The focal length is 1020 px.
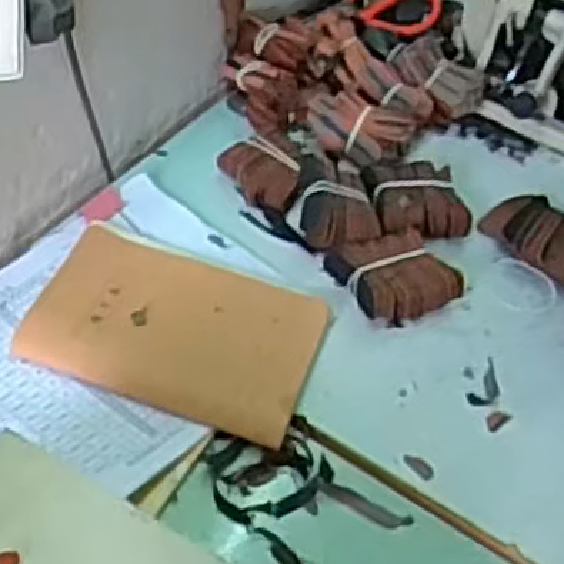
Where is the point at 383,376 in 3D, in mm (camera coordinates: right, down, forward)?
(73, 68, 769)

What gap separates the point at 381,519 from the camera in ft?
2.261

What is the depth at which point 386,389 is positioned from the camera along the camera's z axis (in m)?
0.760

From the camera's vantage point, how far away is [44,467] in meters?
0.506

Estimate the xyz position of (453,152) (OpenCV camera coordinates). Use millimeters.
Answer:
(155, -119, 944)

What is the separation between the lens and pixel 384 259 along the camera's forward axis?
80.4 centimetres

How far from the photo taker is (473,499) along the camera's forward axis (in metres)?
0.708

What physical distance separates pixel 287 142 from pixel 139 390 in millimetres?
280

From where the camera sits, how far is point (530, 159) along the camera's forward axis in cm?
95.0

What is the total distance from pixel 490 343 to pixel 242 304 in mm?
188

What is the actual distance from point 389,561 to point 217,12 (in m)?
0.479

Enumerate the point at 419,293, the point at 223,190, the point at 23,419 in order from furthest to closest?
the point at 223,190, the point at 419,293, the point at 23,419

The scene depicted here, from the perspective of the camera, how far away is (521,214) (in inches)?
34.29

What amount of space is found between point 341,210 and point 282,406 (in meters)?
0.190

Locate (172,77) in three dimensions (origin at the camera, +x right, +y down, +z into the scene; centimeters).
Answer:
(-9.6, -18.0, 88.7)

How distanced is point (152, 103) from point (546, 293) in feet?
1.188

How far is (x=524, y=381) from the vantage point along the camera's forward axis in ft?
2.521

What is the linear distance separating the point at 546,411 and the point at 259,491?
0.711ft

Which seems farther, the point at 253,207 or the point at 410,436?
the point at 253,207

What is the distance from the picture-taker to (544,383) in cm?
77.2

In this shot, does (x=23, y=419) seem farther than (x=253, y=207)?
No

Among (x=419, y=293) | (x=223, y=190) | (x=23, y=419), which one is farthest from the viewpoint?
(x=223, y=190)

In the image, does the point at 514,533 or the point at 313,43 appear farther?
the point at 313,43
